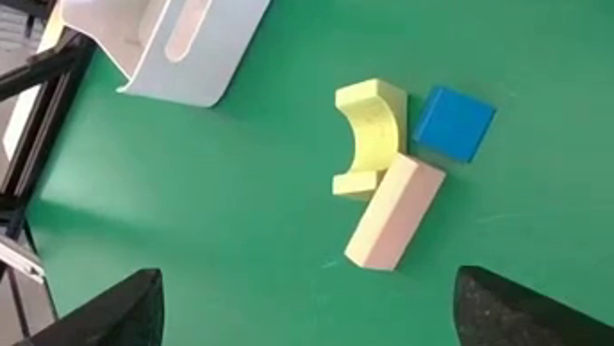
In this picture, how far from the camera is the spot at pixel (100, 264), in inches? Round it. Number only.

21

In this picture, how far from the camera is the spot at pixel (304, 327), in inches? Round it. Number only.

14

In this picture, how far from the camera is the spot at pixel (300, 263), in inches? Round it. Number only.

14

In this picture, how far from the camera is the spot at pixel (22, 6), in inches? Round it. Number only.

95

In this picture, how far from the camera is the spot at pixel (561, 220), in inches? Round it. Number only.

10

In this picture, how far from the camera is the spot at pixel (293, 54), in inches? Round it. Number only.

16

